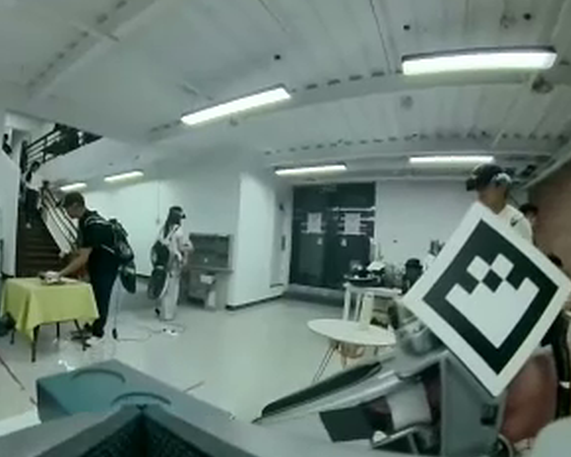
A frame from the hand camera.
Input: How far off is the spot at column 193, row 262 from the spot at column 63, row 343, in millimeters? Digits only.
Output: 3038
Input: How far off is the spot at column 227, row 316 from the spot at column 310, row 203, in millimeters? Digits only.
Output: 3232
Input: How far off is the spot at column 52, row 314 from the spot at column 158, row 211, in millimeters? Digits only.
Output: 3687
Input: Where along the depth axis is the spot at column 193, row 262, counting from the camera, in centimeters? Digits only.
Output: 504.3
